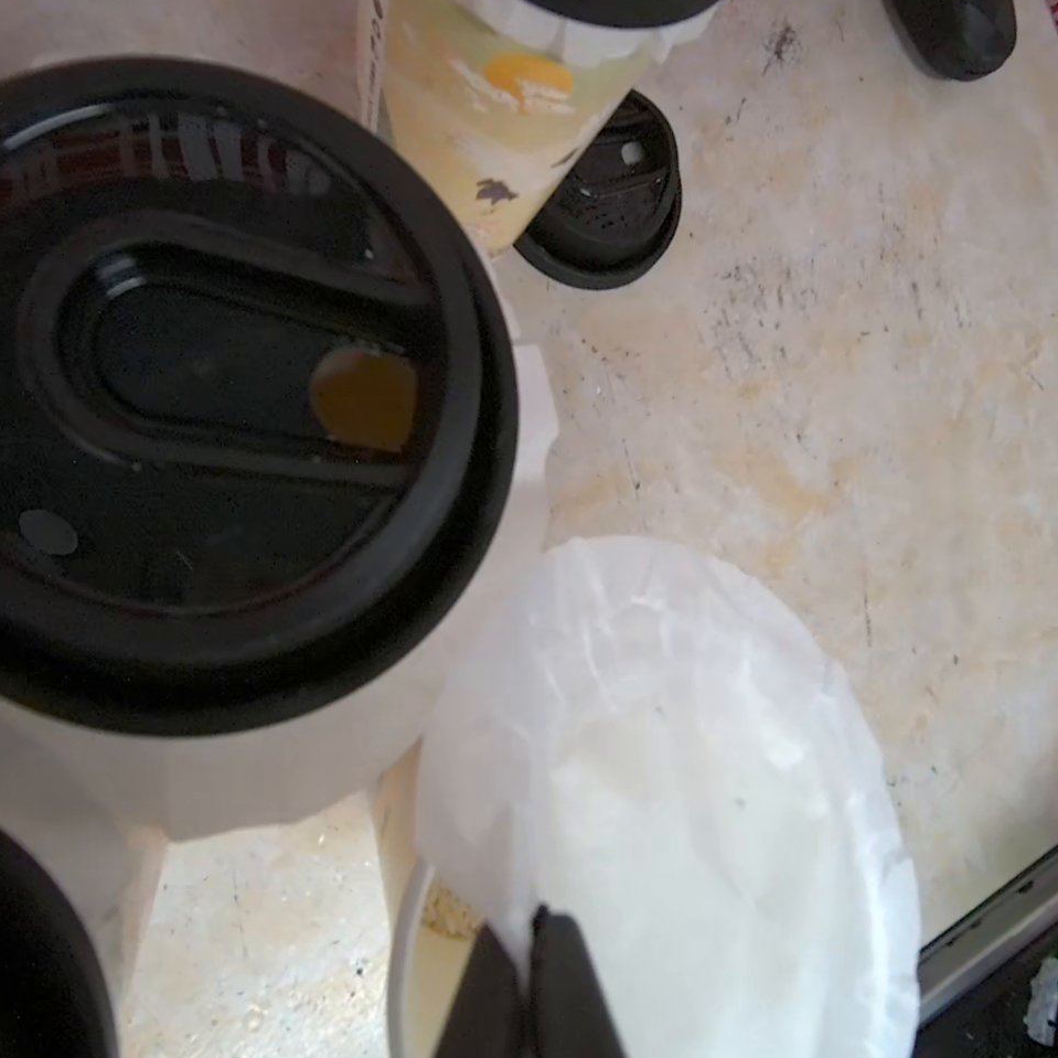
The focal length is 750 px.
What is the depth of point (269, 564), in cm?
9.0
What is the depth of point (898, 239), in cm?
38.5
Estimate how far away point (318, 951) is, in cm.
26.1
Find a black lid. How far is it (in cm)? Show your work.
Position in the image: (161, 398)
Edge pixels: (156, 60), (156, 733)
Apparent size = 733 - 60 = 673 px
Actual size ≈ 7.9 cm
Depth = focal length · actual size / apparent size = 750 · 7.9 / 673 = 8.8 cm
